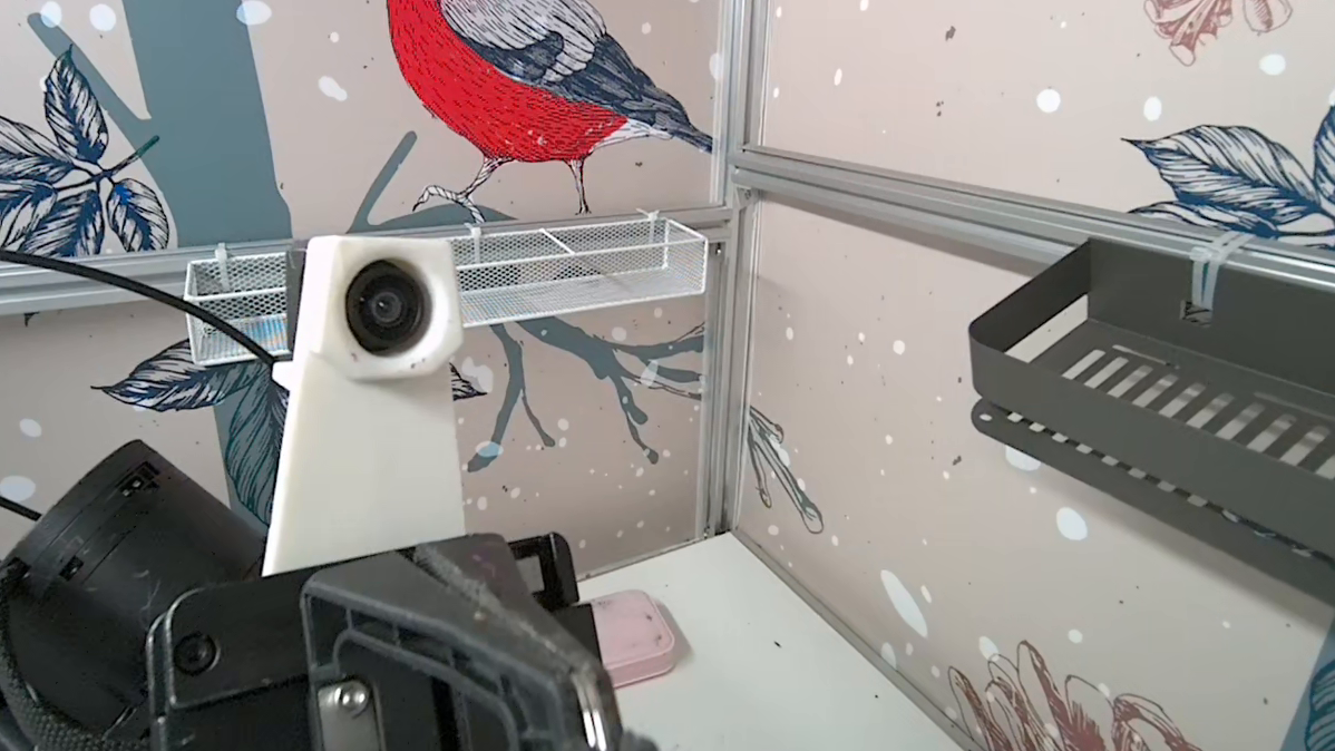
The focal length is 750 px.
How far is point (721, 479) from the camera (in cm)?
94.5
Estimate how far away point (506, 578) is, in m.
0.158
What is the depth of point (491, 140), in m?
0.712
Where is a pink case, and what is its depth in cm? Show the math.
Position in the image: (639, 649)
Opposite edges: (621, 592), (646, 677)
Apparent size = √((646 − 621)² + (677 − 592)²) = 89 px
True size ≈ 8.3 cm
Distance = focal length × true size ÷ apparent size = 750 × 8.3 ÷ 89 = 69.9 cm
